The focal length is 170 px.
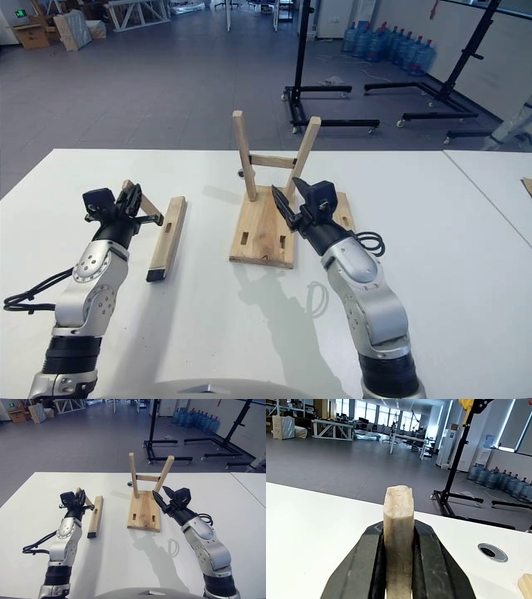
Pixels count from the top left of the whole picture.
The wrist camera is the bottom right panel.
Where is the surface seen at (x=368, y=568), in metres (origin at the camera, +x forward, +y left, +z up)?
(0.060, 0.011, -0.024)

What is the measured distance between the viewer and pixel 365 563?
0.204 feet

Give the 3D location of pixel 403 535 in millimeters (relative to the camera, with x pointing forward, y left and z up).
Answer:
(72, -2, -15)

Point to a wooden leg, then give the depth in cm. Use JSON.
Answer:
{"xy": [398, 504], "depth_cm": 7.7}

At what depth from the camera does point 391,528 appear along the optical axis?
0.235 feet

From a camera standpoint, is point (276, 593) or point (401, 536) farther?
point (276, 593)

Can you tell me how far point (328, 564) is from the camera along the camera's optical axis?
0.256 m

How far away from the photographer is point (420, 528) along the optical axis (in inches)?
3.06

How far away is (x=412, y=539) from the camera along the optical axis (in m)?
0.074

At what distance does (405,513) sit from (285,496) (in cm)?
44.7

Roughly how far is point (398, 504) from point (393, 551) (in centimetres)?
2.1

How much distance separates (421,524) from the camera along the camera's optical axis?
0.081 m

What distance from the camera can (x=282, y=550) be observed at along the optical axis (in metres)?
0.268

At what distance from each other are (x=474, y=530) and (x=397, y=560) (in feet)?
1.290

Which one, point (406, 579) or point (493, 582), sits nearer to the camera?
point (406, 579)

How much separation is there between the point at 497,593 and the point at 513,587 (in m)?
0.041

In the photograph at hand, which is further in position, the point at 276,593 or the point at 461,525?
the point at 461,525

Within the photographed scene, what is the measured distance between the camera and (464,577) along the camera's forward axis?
58 mm
